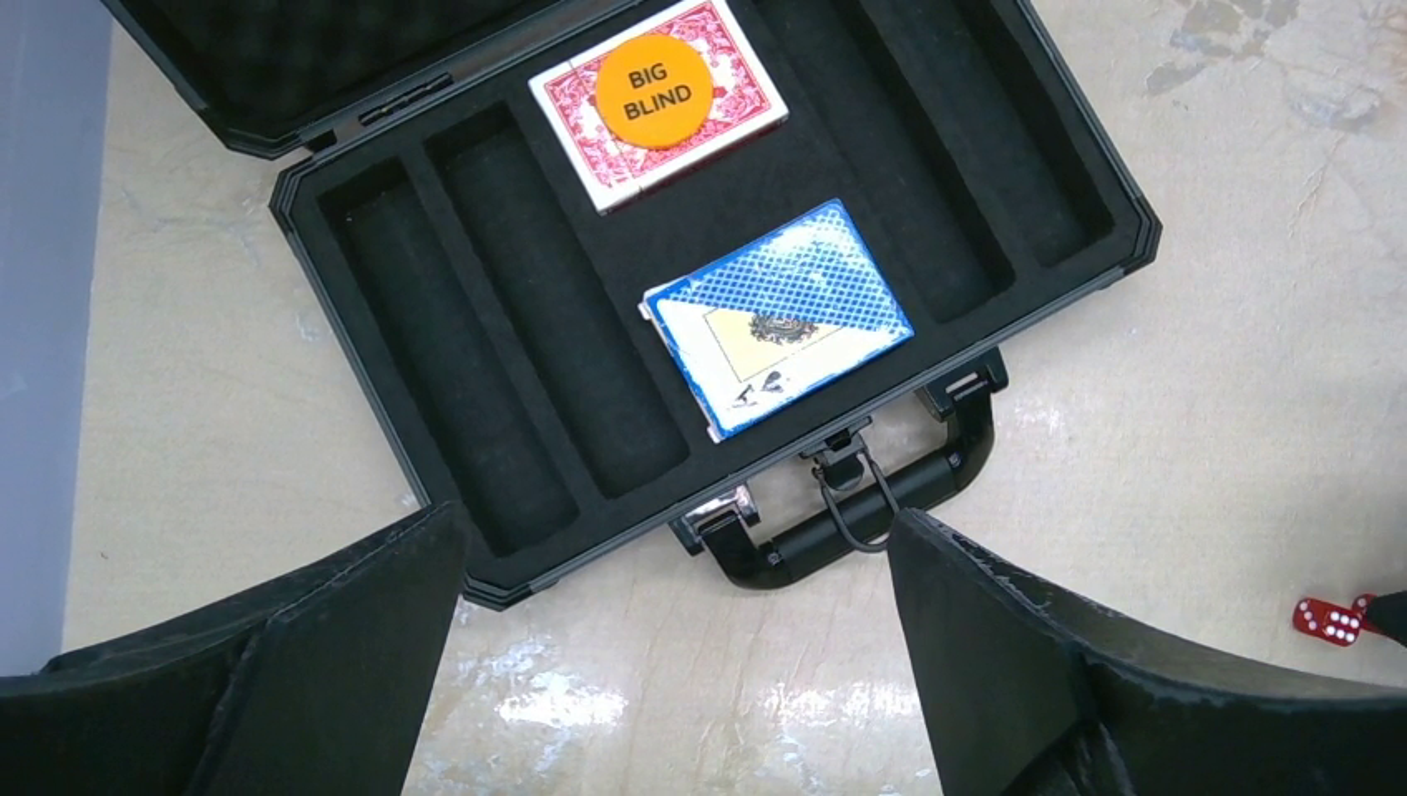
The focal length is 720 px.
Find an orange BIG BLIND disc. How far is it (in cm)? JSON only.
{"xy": [652, 82], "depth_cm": 29.7}
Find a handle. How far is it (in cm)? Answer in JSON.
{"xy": [769, 564], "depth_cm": 32.5}
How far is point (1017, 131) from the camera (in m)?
0.331
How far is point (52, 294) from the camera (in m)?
0.354
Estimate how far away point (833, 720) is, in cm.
34.3
